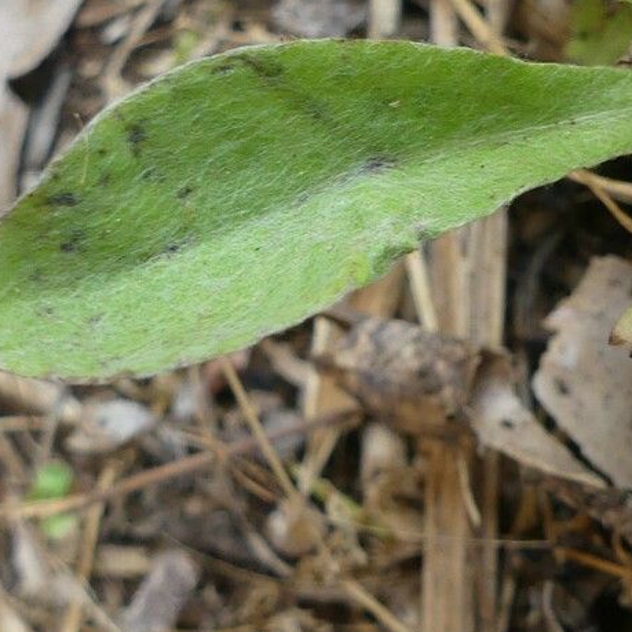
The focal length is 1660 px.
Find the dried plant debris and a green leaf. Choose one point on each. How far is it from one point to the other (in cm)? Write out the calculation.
Dried plant debris: pixel (408, 375), depth ≈ 17.4 cm
Green leaf: pixel (601, 29), depth ≈ 16.7 cm
Offset in the image plane ≈ 4.0 cm
Depth offset = 17.4 - 16.7 = 0.7 cm
Total distance = √(offset in the image plane² + depth offset²) = √(4.0² + 0.7²) = 4.1 cm
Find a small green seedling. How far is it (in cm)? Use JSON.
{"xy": [54, 489], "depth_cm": 20.6}
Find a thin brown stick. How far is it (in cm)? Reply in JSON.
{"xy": [156, 472], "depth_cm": 19.8}
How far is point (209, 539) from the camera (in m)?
0.193
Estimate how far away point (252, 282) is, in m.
0.142
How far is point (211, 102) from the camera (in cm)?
14.3
